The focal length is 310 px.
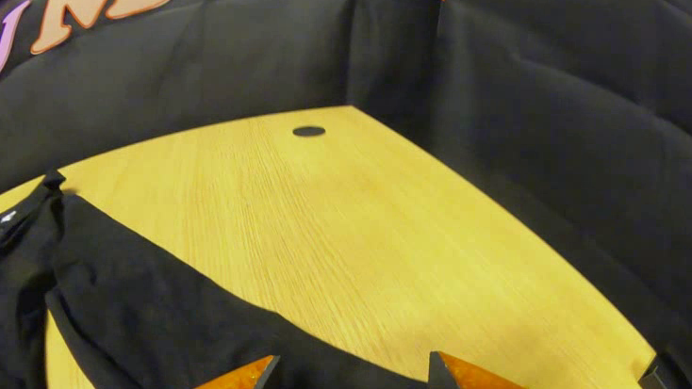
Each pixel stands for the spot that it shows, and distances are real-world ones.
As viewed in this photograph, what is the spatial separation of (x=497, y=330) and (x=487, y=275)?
0.06 m

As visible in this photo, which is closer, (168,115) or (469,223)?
(469,223)

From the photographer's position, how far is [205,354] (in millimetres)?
152

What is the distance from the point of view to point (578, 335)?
0.17m

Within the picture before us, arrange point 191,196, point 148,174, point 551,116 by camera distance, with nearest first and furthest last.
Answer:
point 191,196
point 148,174
point 551,116

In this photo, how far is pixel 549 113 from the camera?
1.850 feet

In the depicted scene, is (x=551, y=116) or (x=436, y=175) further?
(x=551, y=116)

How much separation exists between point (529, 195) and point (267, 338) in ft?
2.24

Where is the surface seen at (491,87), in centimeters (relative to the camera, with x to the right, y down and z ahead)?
(33.7, -30.8, 64.9)

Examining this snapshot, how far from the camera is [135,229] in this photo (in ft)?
0.89

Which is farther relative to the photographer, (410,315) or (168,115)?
(168,115)

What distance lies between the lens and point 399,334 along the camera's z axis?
17.6 centimetres

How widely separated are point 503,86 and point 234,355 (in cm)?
75.9

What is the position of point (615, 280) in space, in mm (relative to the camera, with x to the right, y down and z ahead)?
(620, 176, 488)

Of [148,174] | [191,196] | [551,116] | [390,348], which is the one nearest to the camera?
[390,348]

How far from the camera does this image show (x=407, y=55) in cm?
67.3

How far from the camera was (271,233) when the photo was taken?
10.42 inches

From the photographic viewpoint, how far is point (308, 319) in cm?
18.4

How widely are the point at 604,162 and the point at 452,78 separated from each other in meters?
0.42

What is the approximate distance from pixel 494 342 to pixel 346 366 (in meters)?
0.10

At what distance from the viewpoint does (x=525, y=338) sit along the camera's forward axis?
6.68 inches

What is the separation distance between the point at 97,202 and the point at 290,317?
34.9cm

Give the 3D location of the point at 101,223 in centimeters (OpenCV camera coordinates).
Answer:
(-27.0, 1.8, 26.5)
